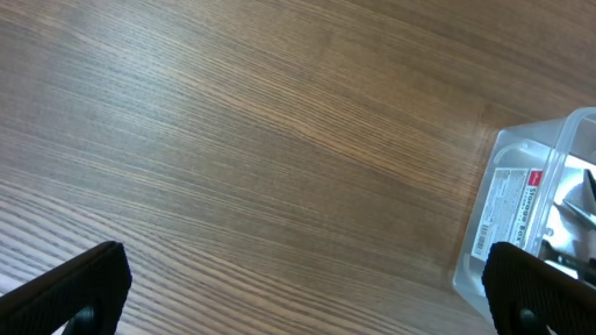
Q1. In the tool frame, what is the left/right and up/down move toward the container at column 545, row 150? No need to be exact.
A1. To center the container at column 545, row 150 on the tool axis, the gripper moves 17 centimetres to the right and 7 centimetres down.

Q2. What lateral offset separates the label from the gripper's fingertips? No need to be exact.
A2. 16 centimetres to the right to line up with the label.

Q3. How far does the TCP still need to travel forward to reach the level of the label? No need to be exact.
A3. About 18 centimetres.

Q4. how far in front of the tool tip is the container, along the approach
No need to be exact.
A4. That'd be 17 centimetres.

